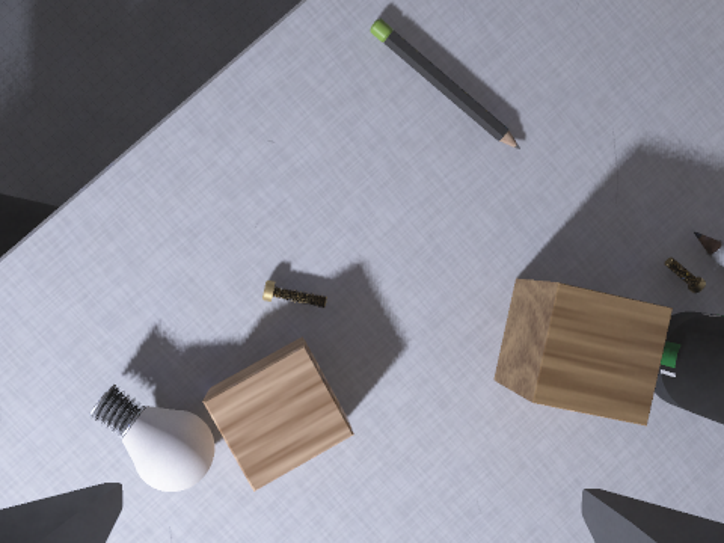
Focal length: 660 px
> Please report the distance between the lens and the bulb at (159, 441).
26.2 centimeters
> Between pixel (481, 463) and the block at (278, 414), what's closest to the camera?
the block at (278, 414)
> I need to know: is the pencil at (442, 82) nearer the camera than pixel (83, 5) is?
yes
> distance camera the bolt at (291, 296)
29.1 centimeters
> From where this photo was taken, how far away is pixel (288, 263)?
29.8 centimeters
